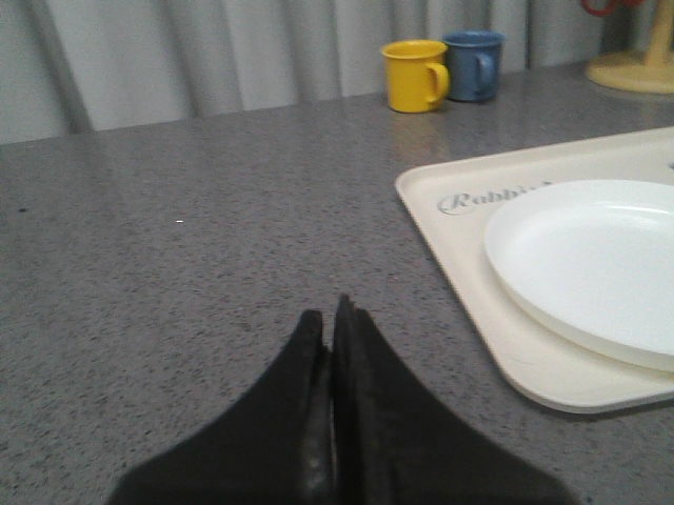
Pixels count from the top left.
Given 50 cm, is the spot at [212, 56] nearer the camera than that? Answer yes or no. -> No.
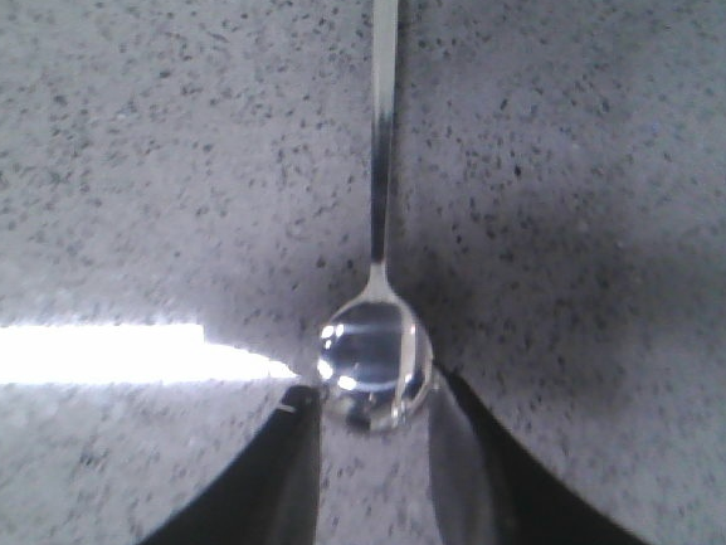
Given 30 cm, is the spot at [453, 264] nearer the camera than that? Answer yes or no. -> Yes.
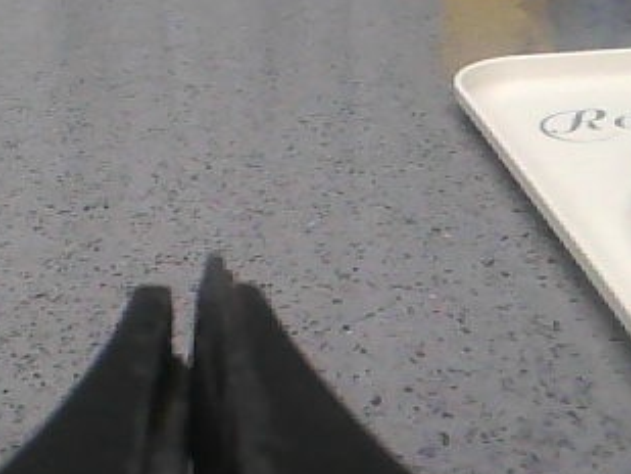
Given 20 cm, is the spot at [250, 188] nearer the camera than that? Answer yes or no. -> No.
